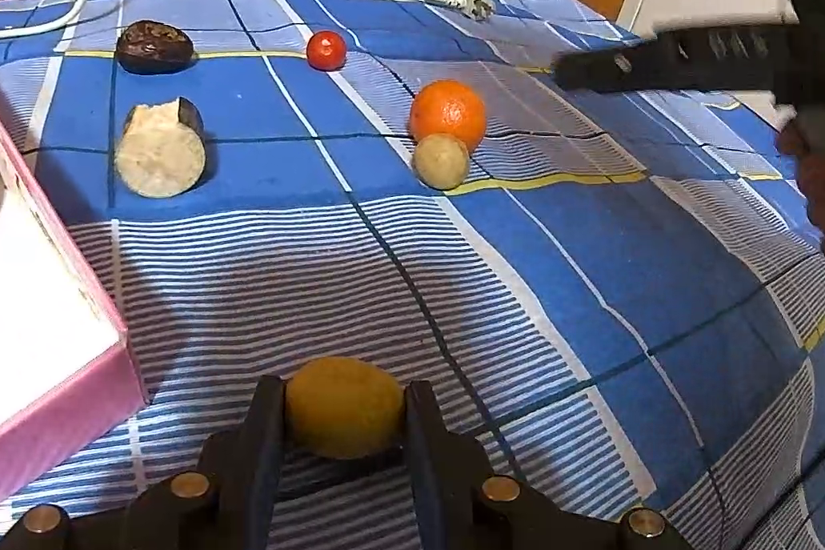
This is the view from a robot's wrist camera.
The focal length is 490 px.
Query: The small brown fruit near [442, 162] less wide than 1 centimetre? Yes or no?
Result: No.
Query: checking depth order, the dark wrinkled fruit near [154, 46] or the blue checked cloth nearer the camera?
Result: The blue checked cloth.
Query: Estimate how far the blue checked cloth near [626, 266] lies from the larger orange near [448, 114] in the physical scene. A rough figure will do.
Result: 11 centimetres.
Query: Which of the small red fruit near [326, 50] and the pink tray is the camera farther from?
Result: The small red fruit.
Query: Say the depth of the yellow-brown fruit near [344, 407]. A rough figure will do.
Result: 10 centimetres.
